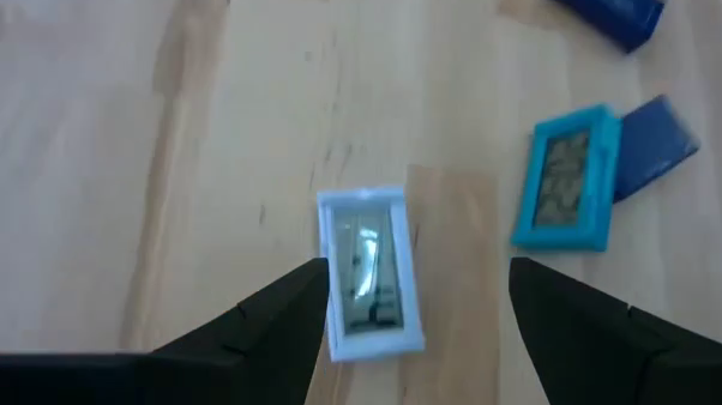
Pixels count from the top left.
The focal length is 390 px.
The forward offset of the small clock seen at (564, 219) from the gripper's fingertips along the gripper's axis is 4.8cm.
